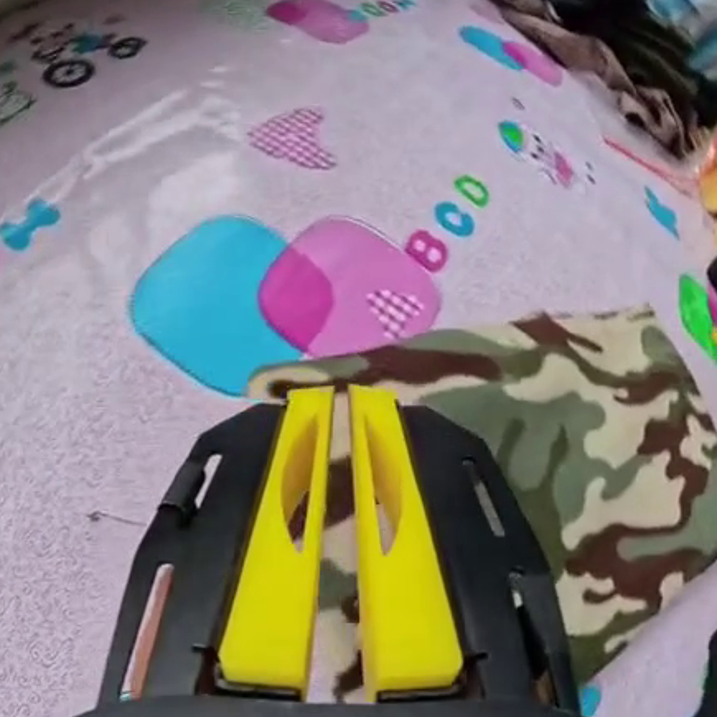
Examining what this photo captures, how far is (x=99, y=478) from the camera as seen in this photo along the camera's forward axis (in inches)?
10.14

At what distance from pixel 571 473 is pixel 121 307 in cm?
36.3

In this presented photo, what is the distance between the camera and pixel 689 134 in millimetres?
813

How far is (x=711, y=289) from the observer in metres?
0.626

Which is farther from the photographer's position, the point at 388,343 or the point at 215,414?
the point at 388,343

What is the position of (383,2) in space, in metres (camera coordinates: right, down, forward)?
(0.052, -0.624, 0.683)

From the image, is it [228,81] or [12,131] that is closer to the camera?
[12,131]

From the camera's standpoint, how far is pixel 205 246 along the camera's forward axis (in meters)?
0.355

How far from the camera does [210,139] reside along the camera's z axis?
40.8cm

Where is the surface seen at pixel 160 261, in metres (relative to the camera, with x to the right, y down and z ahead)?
(-0.152, -0.078, 0.336)

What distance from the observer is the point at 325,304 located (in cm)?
36.6

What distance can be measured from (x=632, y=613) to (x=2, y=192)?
0.636 meters

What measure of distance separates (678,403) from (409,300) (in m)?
0.309

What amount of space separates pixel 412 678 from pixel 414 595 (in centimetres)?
1.4

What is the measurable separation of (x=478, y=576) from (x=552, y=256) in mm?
489

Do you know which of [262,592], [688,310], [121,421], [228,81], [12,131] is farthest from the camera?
[688,310]

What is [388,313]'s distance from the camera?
1.251 feet

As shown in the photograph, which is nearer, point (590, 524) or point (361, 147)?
point (590, 524)

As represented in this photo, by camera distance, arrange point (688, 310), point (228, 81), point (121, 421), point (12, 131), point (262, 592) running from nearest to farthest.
point (262, 592) → point (121, 421) → point (12, 131) → point (228, 81) → point (688, 310)

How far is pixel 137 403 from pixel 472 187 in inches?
16.26

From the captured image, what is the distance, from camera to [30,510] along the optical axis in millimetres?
233

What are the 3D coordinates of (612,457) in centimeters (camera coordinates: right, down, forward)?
(21.7, 8.0, 35.5)

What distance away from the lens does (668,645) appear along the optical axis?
332 millimetres
